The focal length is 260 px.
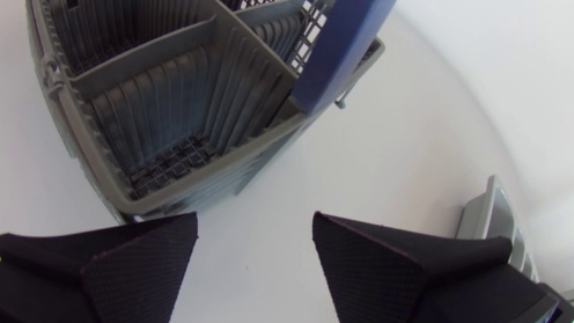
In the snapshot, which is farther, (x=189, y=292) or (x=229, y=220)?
(x=229, y=220)

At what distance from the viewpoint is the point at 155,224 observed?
77 millimetres

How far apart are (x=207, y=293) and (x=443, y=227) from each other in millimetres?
268

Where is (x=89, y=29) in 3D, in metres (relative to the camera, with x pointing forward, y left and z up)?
(0.159, 0.168, 0.114)

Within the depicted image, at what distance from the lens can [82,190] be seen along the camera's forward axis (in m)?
0.148

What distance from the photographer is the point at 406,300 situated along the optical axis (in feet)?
0.172

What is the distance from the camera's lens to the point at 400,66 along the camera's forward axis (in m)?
0.363

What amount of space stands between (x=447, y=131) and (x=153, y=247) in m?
0.406

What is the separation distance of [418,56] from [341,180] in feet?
1.077

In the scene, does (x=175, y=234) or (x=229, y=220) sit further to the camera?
(x=229, y=220)

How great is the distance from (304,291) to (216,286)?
67 millimetres

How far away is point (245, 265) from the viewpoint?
178mm

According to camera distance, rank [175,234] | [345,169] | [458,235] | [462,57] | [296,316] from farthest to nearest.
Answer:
[462,57]
[458,235]
[345,169]
[296,316]
[175,234]

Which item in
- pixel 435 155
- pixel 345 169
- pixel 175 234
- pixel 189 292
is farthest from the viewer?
pixel 435 155

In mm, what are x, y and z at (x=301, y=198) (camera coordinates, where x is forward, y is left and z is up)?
(214, -12, -30)

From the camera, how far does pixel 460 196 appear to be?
1.004 ft

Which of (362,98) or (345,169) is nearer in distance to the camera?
(345,169)

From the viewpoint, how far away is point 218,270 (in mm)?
169

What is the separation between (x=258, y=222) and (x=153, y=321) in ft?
0.417

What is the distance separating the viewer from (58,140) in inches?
5.90

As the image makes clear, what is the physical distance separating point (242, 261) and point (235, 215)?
0.034 m

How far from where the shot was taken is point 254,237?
188 millimetres

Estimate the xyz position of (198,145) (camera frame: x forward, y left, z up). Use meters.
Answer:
(0.190, 0.066, 0.012)
